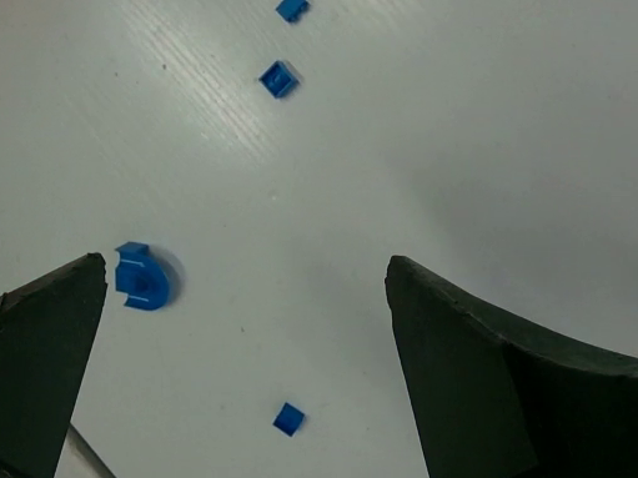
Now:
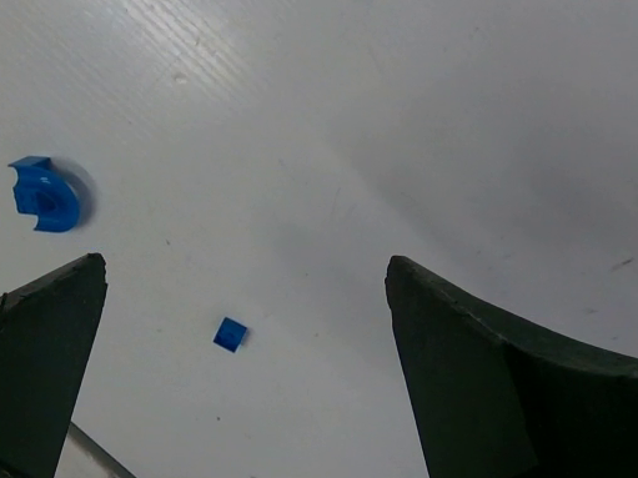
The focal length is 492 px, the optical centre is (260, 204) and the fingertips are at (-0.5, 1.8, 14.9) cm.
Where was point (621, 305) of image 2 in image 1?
out of view
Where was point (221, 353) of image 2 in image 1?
[279, 437]
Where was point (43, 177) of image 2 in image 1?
[141, 262]
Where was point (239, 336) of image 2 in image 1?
[297, 421]
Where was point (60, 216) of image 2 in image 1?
[150, 296]
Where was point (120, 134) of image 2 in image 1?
[214, 233]
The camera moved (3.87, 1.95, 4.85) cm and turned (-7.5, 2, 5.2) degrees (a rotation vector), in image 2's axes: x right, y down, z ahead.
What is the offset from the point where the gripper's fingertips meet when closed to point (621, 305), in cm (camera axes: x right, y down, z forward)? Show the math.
Match in image 1: out of view, so can't triangulate
Estimated depth ≈ 24.4 cm
Right of the camera ≈ 18.1 cm
Down from the camera ≈ 5.1 cm
From the fingertips = (right, down, depth) - fingertips = (18.1, 5.1, 24.4) - (-0.5, 1.8, 14.9) = (18.6, 3.3, 9.5) cm
Between the fingers? no
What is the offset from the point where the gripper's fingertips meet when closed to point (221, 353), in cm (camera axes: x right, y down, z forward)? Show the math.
Match in image 1: (279, 437)
Lens distortion: small
Without the rotation = (279, 437) rotated by (7.5, -2, -5.2) degrees = (278, 360)
Parallax in x = 278 - 221 = 57 px
Pixels from centre = 278 - 260 = 18 px
Depth = (focal length × move right - pixels from centre × move ahead) / parallax = (492 × 3.87 - 18 × 4.85) / 57 = (1904.04 - 87.3) / 57 = 1816.74 / 57 = 31.9 cm
Right of the camera = (x - centre x) × depth / focal length = (221 - 260) × 31.9 / 492 = -2.5 cm
Down from the camera = (y - centre y) × depth / focal length = (353 - 204) × 31.9 / 492 = 9.7 cm
From the fingertips = (right, down, depth) - fingertips = (-2.5, 9.7, 31.9) - (-0.5, 1.8, 14.9) = (-2.0, 7.9, 17.0) cm
Between the fingers? no
